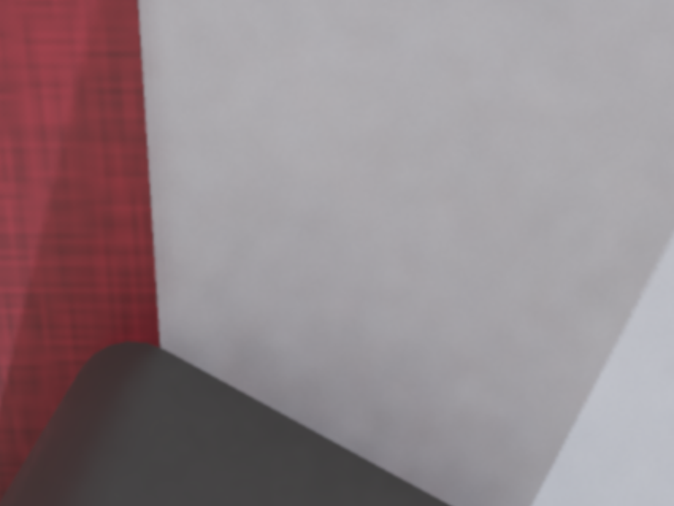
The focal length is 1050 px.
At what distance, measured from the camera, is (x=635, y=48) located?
187 millimetres

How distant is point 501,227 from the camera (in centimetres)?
20.0

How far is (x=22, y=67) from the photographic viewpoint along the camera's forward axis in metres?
0.189

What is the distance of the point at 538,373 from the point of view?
0.692 feet

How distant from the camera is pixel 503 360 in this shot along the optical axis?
21.0 centimetres

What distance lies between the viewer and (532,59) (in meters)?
0.188

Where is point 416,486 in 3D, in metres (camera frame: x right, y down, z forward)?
(0.017, 0.049, 0.221)

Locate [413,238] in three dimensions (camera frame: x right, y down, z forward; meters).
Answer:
(0.015, -0.003, 0.201)

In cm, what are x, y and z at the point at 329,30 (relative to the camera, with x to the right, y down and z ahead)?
(-0.1, -4.0, 18.7)

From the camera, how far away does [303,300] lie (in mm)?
206

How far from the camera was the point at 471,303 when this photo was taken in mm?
206

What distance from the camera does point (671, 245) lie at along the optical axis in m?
0.201
